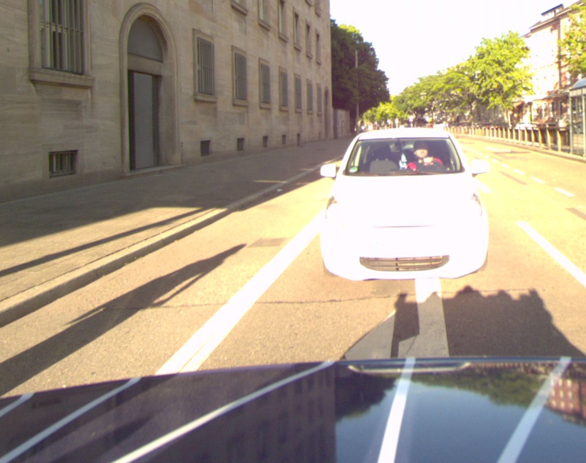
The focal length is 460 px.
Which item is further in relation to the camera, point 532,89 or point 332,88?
point 532,89

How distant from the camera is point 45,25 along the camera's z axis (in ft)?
33.0

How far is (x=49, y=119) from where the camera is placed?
10688 mm

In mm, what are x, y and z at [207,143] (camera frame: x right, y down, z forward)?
(-2931, -3250, 17653)

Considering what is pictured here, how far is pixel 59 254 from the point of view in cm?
699

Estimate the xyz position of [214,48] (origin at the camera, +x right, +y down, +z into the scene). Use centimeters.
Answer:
(-286, -673, 1719)

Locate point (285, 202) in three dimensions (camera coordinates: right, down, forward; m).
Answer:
(-0.08, -0.65, 10.63)

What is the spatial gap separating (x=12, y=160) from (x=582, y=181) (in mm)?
12187

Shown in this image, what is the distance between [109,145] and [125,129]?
25.4 inches

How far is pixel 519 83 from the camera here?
180ft

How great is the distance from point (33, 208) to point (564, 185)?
11013mm

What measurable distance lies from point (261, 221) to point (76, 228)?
2.75 meters

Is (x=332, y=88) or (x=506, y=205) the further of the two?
(x=332, y=88)

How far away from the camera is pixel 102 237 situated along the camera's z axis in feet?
25.5

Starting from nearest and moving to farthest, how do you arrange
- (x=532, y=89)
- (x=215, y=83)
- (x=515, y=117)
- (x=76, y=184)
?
(x=76, y=184) < (x=215, y=83) < (x=532, y=89) < (x=515, y=117)

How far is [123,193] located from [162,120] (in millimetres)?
4248

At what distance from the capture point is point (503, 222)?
276 inches

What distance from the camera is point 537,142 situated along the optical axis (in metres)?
20.3

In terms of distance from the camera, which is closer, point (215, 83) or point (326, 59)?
point (215, 83)

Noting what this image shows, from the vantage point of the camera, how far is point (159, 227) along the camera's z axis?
8304mm

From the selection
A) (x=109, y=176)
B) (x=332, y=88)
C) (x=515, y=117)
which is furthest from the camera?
(x=515, y=117)

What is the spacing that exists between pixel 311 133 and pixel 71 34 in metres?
23.0

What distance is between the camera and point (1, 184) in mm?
9859
